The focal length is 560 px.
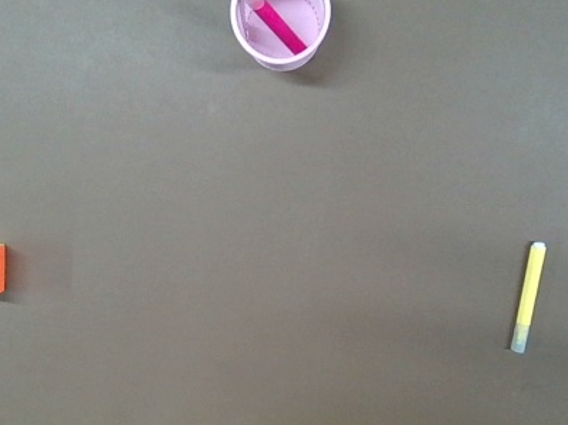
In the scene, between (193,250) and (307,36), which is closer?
(307,36)

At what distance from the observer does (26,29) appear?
0.61 metres

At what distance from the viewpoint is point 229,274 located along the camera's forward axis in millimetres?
646

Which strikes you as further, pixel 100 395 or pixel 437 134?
pixel 100 395

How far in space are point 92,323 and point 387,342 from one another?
0.36 m

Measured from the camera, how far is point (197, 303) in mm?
652

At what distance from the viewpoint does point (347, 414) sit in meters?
0.67

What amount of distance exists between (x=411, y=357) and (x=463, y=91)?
30.9cm

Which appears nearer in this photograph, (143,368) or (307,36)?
(307,36)

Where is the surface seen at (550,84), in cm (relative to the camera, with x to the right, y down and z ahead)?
(28.4, -13.5, 60.6)

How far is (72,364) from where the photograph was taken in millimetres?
668

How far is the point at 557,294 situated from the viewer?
2.099 ft

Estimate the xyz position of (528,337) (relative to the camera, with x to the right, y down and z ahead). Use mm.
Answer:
(289, 148, 648)

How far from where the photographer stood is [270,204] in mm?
633

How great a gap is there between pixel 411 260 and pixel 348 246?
0.244ft

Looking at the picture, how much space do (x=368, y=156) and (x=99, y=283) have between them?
0.35 metres

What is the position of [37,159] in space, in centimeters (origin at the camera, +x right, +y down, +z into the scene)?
(-28.2, -6.0, 63.1)

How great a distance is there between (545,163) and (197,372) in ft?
1.54

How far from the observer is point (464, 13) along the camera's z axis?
1.962 feet

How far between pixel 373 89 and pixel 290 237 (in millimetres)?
186

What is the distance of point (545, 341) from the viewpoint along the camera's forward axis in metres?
0.65
